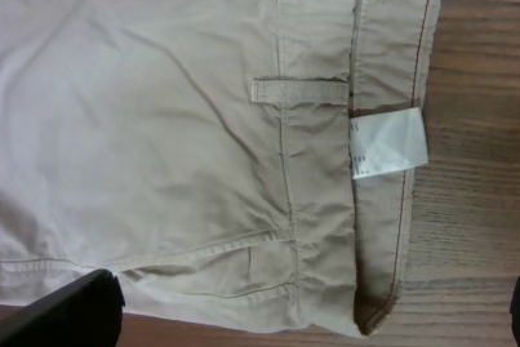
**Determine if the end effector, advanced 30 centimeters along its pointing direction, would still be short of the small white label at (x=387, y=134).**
No.

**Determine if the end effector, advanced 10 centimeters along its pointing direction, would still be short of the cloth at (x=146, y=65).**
Yes.

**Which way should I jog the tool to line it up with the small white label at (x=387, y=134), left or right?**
Should be right.

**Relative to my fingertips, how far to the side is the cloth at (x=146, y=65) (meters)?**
Around 0.109 meters left.

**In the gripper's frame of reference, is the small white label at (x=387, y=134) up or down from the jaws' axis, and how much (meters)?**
You'd move 0.026 meters down.

